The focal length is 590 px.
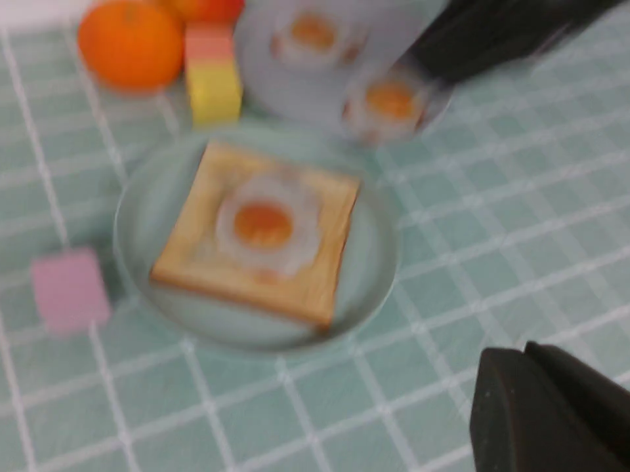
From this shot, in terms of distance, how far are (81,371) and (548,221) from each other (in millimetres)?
364

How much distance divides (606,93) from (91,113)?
48.3 cm

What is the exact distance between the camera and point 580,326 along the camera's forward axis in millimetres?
428

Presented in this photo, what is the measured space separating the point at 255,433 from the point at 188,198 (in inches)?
6.27

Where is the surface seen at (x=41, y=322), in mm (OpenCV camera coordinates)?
(-166, 52, 355)

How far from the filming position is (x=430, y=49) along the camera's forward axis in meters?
0.333

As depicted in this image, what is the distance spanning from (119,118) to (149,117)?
0.074 feet

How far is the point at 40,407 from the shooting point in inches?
12.90

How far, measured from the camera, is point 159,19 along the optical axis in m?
0.446

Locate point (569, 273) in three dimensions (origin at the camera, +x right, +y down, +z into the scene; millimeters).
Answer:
(192, 28, 455)

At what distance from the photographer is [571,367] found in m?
0.107

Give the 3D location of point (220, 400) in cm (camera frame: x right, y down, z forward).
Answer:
(-5.6, 9.8, 34.8)

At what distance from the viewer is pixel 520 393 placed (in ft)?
0.322

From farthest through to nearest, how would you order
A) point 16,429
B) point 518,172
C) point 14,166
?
1. point 518,172
2. point 14,166
3. point 16,429

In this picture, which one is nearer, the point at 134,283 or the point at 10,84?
the point at 134,283

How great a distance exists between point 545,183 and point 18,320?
16.33 inches

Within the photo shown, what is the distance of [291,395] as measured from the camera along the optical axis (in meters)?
0.358

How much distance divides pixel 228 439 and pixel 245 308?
8.1 cm

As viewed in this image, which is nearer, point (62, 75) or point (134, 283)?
point (134, 283)

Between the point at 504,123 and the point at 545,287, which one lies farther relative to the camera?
the point at 504,123

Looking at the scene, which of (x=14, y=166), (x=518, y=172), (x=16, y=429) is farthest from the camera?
(x=518, y=172)

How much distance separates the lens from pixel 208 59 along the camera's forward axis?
448 millimetres

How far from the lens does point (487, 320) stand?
1.365 feet
